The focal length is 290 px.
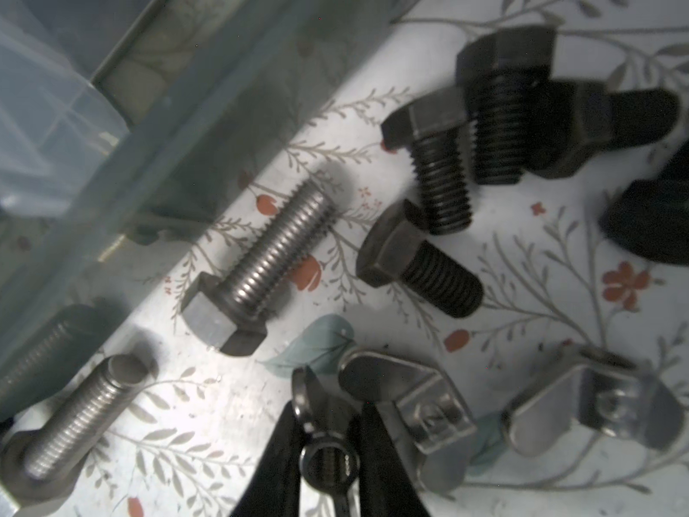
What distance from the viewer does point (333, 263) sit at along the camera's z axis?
9.5 centimetres

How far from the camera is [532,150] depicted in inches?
3.08

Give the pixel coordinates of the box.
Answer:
(45, 201)

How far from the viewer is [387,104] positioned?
0.091 m

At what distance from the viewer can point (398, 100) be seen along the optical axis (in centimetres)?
9.0

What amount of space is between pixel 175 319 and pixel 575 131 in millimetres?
127

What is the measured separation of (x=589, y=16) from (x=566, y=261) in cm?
6.7

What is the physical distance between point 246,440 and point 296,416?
0.117 ft

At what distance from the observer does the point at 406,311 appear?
3.74 inches

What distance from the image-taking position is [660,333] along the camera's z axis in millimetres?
91

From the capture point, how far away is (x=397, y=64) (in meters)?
0.090

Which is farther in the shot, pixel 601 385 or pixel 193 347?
pixel 193 347

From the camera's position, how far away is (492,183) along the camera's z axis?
3.20 inches

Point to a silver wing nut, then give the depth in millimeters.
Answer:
[330,463], 81 millimeters

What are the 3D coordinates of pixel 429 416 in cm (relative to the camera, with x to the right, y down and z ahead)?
(2.3, 4.0, 8.1)

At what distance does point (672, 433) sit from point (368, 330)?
0.092 metres

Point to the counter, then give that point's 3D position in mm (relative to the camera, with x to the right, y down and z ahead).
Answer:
(537,313), at (60, 16, 93)

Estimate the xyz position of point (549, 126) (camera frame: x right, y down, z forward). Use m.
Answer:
(0.051, -0.031, 0.074)

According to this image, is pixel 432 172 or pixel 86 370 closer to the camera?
pixel 432 172
